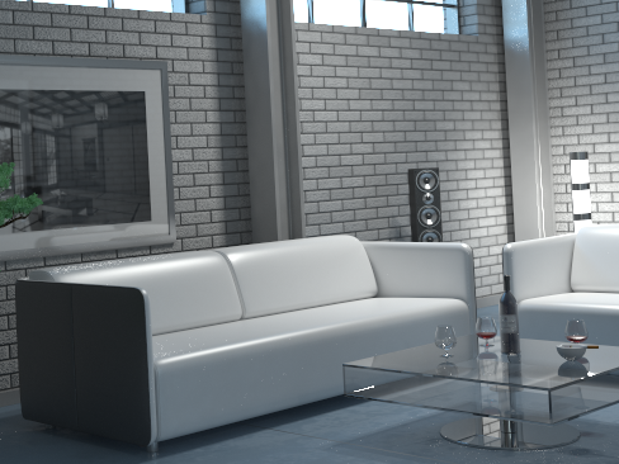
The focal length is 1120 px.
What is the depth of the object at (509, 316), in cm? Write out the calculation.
Edges: (506, 275), (511, 356)
Actual span: about 32.6 cm
Span in the image = sqrt((511 - 506)^2 + (356 - 275)^2) = 81 px
Depth = focal length * actual span / span in the image = 1120 * 32.6 / 81 = 450.8 cm
